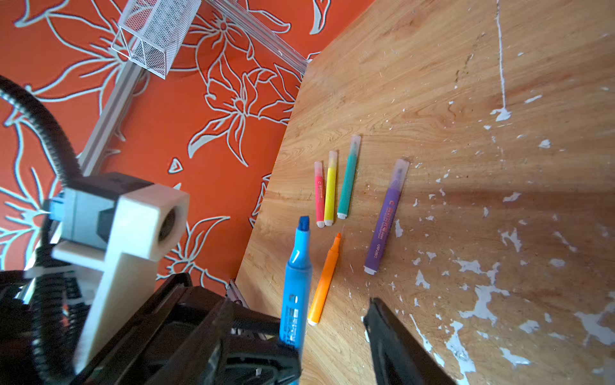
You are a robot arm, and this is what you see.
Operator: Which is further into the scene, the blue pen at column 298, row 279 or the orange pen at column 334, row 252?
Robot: The orange pen.
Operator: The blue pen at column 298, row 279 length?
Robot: Probably 7.2 cm.
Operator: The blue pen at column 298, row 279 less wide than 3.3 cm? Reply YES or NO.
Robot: YES
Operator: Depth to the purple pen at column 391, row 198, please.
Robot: The camera is 25.9 cm from the purple pen at column 391, row 198.
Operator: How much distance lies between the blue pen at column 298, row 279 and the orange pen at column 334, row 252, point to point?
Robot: ~20.7 cm
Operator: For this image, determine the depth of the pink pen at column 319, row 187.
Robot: Maybe 40.2 cm.
